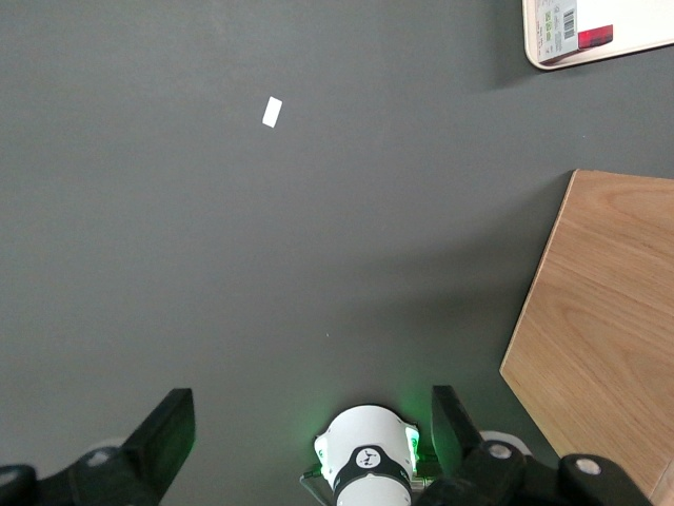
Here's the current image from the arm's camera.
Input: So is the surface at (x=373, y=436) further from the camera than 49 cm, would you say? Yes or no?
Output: Yes.
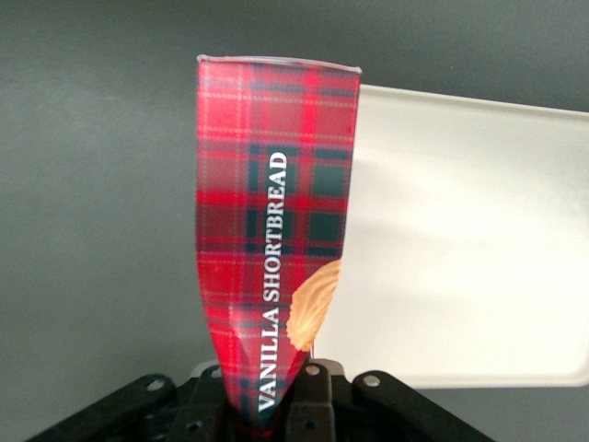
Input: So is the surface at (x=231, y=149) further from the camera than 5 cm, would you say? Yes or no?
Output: Yes.
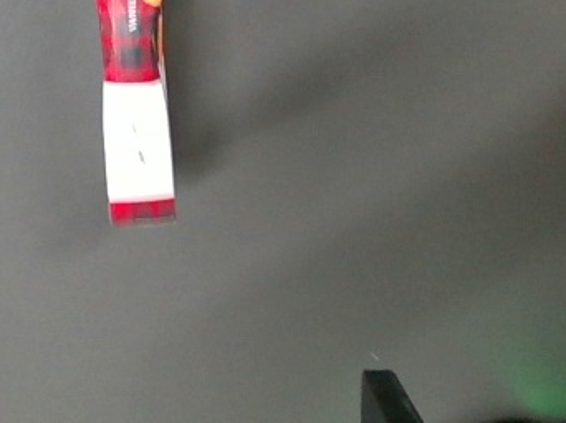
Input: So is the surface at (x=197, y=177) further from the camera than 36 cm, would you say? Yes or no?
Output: Yes.
